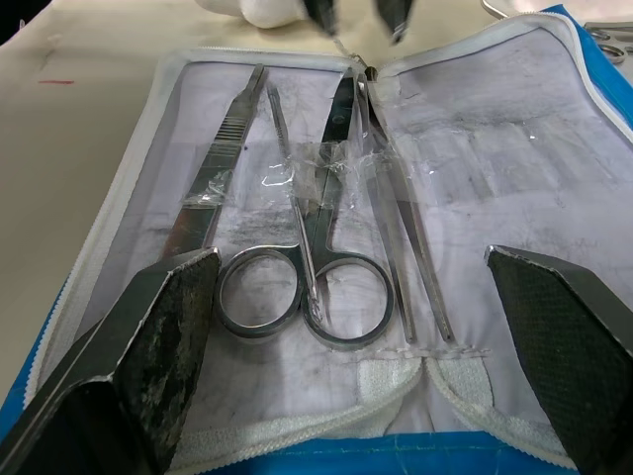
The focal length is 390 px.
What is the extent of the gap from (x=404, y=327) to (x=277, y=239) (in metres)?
0.041

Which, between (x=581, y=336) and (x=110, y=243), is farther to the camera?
(x=110, y=243)

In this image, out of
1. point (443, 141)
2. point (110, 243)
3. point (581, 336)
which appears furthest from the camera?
point (443, 141)

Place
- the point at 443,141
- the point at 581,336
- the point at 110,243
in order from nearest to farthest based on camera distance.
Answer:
the point at 581,336
the point at 110,243
the point at 443,141

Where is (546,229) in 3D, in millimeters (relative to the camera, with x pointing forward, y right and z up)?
(110, 65, 2)

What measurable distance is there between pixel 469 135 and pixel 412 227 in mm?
47

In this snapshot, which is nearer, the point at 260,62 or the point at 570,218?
the point at 570,218

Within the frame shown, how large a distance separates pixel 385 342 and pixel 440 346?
13 mm

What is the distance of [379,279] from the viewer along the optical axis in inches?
4.01

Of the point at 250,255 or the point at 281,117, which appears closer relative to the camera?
the point at 250,255

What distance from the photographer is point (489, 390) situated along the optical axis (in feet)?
0.275

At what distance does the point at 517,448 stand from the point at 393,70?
0.141 metres

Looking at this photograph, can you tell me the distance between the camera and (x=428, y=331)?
0.093m

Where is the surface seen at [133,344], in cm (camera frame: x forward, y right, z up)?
(5.8, -2.8, -1.6)

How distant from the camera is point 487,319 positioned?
9.4 centimetres

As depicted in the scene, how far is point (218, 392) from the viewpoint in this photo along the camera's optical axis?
0.084m

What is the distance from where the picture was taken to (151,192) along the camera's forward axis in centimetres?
11.7

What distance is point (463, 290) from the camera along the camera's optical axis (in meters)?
0.100

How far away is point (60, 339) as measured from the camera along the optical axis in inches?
3.12

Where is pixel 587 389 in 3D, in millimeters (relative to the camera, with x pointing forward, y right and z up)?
(63, 44, -25)

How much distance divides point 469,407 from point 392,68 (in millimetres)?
134

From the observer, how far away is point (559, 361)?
70 millimetres

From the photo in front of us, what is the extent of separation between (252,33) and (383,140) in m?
0.126
